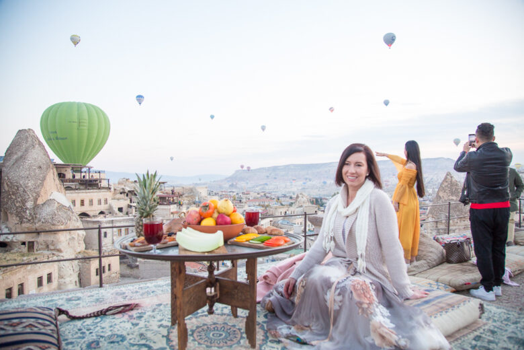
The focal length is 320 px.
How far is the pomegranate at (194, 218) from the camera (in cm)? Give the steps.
Edges: (184, 219), (201, 219)
True span ≈ 12.8 cm
Span in the image = 201 - 184 = 17 px
Distance = focal length · true span / span in the image = 320 · 12.8 / 17 = 240.9 cm
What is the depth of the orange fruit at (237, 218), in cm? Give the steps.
Edges: (229, 218), (244, 218)
True span ≈ 11.6 cm
Span in the image = 244 - 229 = 15 px
Distance = focal length · true span / span in the image = 320 · 11.6 / 15 = 247.5 cm
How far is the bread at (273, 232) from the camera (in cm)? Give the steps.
Edges: (265, 230), (284, 233)
True span ≈ 15.5 cm
Span in the image = √((284 - 265)² + (233 - 230)²) = 19 px
Distance = focal length · true span / span in the image = 320 · 15.5 / 19 = 261.1 cm
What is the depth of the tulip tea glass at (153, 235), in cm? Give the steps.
Edges: (152, 217), (154, 253)
True span ≈ 24.7 cm
Span in the image = √((154 - 152)² + (253 - 217)²) = 36 px
Distance = focal length · true span / span in the image = 320 · 24.7 / 36 = 219.6 cm
